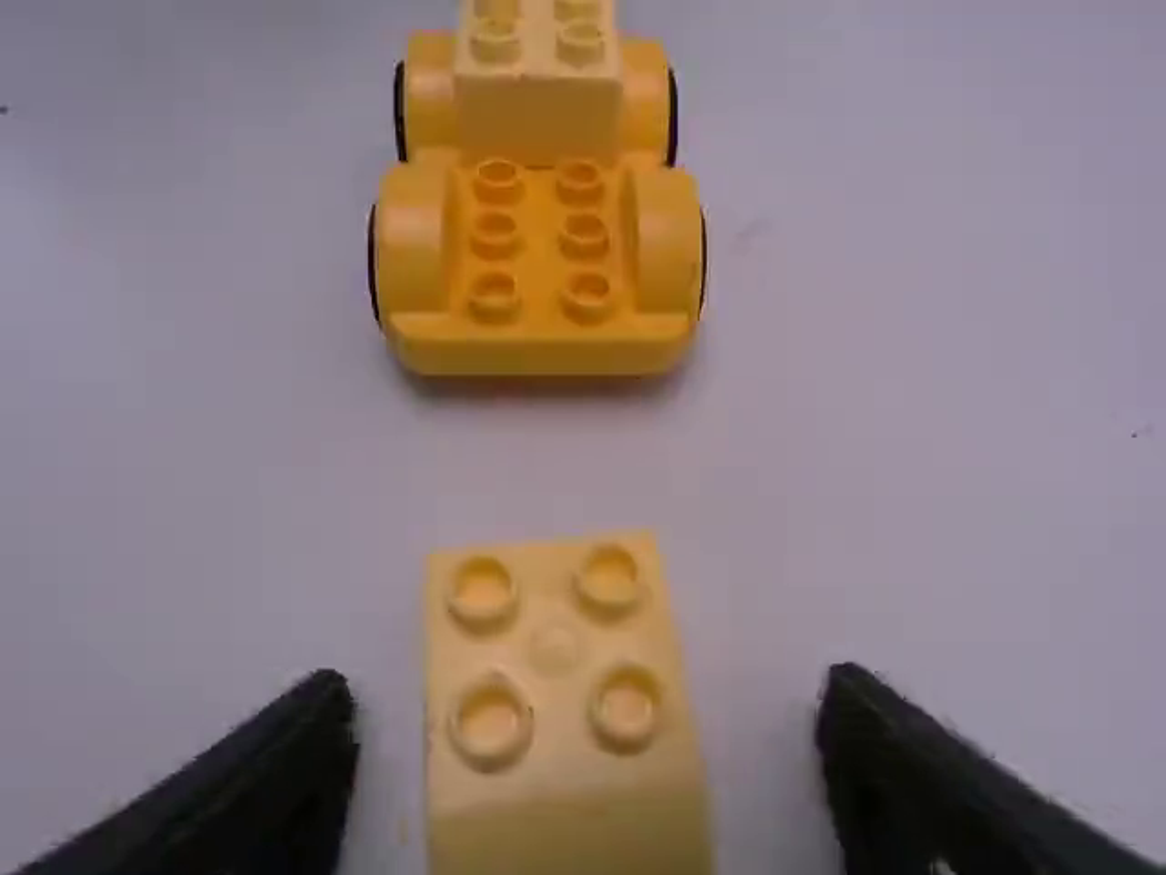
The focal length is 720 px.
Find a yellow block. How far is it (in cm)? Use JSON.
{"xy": [512, 268], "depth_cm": 12.8}
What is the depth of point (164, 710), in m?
0.10
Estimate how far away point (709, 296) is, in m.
0.16
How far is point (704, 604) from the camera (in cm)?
11.7
